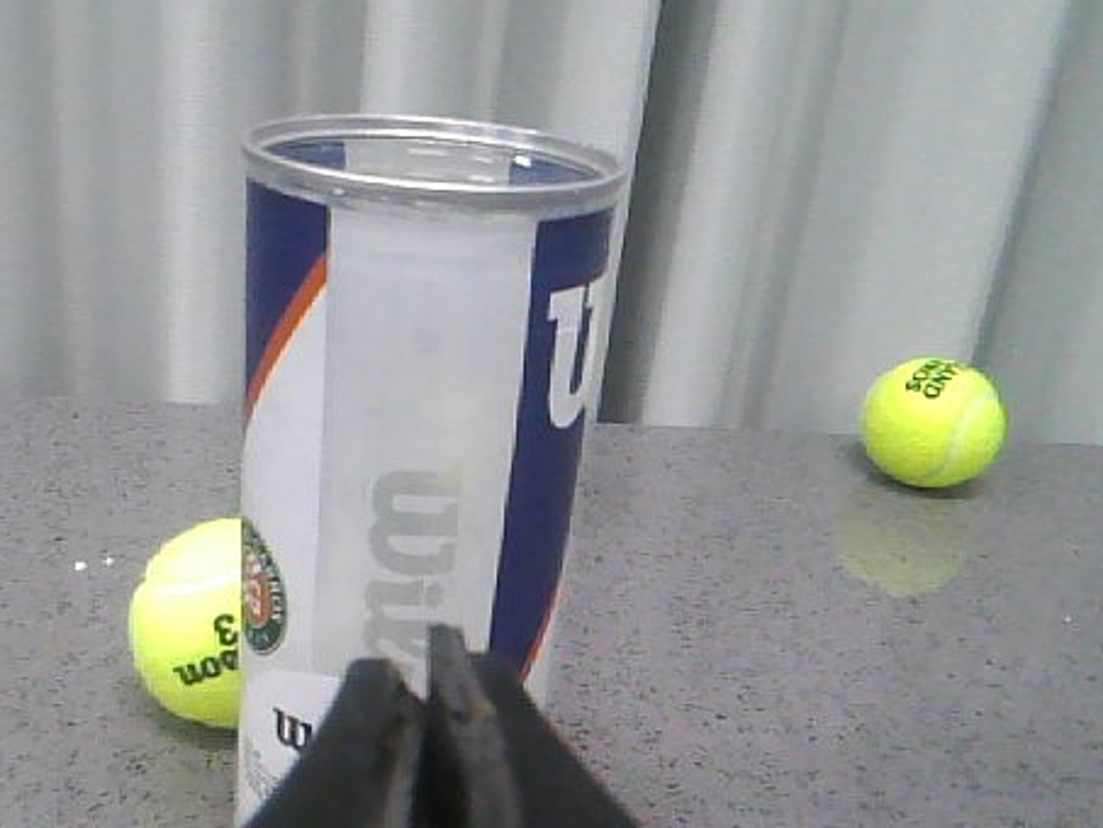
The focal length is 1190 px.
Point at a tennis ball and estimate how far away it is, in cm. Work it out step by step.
Position in the image: (936, 420)
Edges: (933, 359), (933, 485)
Apparent span = 485 - 359 = 126 px
Actual span ≈ 6.4 cm
Depth = focal length * actual span / apparent span = 1190 * 6.4 / 126 = 60.4 cm
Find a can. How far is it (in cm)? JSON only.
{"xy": [427, 254], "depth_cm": 21.1}
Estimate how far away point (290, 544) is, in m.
0.245
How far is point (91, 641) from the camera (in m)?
0.440
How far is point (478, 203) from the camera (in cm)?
20.7
